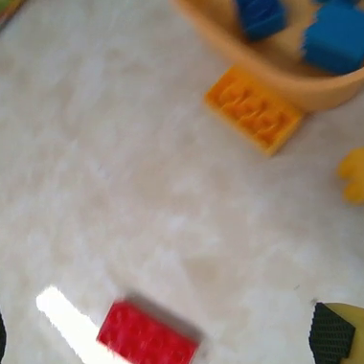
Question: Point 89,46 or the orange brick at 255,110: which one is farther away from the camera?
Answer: My answer is point 89,46.

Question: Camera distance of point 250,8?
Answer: About 282 mm.

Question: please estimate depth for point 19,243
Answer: It's 305 mm away.

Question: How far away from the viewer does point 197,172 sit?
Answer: Looks like 287 mm.

